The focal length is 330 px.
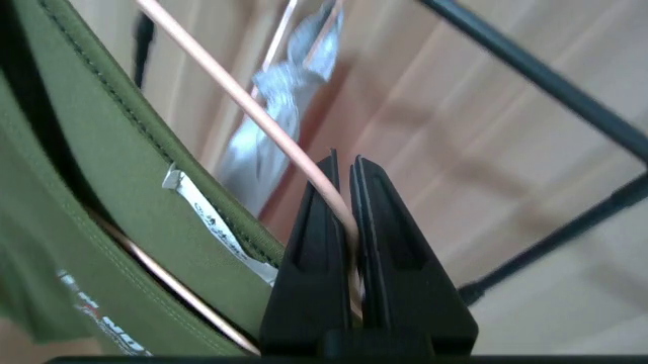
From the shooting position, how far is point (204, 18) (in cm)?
70.2

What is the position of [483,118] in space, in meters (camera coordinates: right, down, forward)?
(0.291, -0.117, 0.588)

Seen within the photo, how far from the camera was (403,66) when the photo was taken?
1.960 feet

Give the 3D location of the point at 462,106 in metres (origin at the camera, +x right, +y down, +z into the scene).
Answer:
(0.254, -0.140, 0.593)

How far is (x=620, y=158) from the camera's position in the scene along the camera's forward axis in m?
0.538

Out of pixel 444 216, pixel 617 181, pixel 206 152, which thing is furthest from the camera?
pixel 206 152

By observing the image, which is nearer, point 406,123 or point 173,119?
point 406,123

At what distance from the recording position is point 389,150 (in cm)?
70.4

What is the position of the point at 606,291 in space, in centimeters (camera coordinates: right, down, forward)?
(59.3, 22.5, 67.4)

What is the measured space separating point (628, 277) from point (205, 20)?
3.333ft

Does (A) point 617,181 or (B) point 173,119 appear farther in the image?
(B) point 173,119

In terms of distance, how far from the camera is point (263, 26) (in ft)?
2.220

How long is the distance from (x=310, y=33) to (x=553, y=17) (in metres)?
0.358

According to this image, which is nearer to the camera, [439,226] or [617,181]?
[617,181]

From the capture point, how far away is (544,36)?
1.608 ft

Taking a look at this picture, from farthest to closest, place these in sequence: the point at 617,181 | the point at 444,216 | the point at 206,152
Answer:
the point at 206,152, the point at 444,216, the point at 617,181

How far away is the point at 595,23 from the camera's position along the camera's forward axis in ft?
1.500

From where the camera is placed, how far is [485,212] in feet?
2.262

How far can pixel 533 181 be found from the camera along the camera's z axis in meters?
0.613

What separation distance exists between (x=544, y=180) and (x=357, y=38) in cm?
43.5

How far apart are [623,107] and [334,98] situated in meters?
0.480

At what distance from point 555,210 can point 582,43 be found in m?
0.308

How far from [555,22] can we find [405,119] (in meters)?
0.273
